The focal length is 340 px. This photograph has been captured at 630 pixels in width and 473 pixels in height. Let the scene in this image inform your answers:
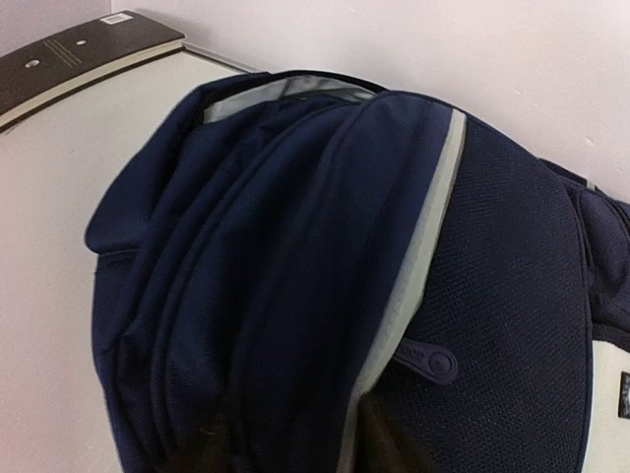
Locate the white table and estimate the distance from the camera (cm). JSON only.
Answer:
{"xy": [39, 247], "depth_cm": 15.6}

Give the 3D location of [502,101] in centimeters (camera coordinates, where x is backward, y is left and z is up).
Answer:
(-25.1, -17.3, 12.1)

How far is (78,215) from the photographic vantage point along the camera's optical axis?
175 millimetres

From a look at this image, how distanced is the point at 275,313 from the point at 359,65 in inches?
10.77

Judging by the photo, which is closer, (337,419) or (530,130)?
(337,419)

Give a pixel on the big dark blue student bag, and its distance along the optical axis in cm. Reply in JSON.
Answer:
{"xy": [295, 296], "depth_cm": 10.7}

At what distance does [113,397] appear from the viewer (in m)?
0.10

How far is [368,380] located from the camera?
0.09 metres

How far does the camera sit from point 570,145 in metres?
0.24

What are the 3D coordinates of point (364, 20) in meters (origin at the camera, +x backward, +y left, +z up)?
(-0.261, -0.051, 0.196)

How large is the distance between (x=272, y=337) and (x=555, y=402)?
0.12 meters

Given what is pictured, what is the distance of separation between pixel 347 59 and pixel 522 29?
16.5 cm

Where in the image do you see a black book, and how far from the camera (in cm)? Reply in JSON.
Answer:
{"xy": [79, 57], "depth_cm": 24.9}

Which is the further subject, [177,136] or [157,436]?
[177,136]

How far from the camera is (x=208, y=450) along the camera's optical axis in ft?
0.21

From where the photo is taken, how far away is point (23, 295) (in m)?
0.14

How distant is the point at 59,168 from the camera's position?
19.1 cm

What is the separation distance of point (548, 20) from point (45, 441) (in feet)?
1.37

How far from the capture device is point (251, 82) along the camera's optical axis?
177mm

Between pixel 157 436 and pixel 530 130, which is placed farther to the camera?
pixel 530 130
